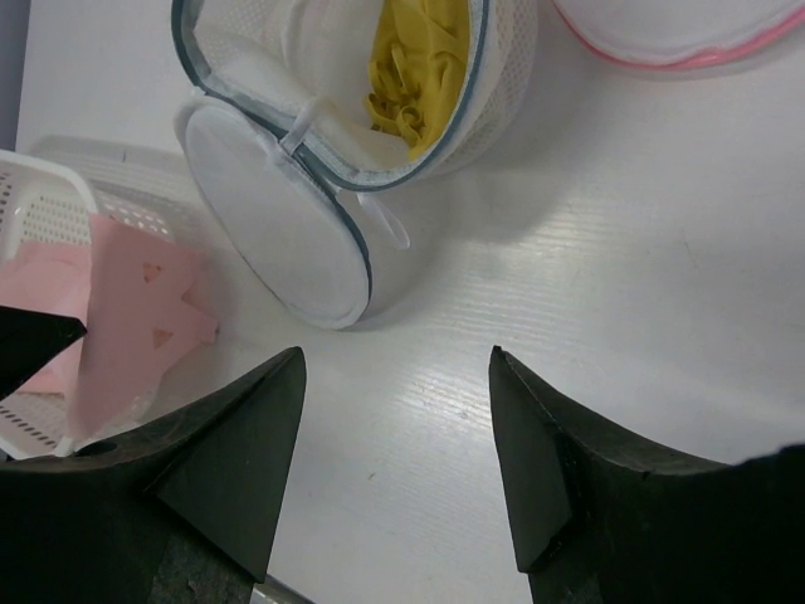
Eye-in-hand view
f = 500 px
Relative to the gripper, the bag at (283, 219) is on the left.
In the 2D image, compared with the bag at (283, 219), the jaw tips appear lower.
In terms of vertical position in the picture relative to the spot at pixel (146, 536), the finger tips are further up.
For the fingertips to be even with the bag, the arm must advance 13.7 centimetres.
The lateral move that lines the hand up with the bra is 0.5 centimetres right.
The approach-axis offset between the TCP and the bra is 21.2 centimetres.
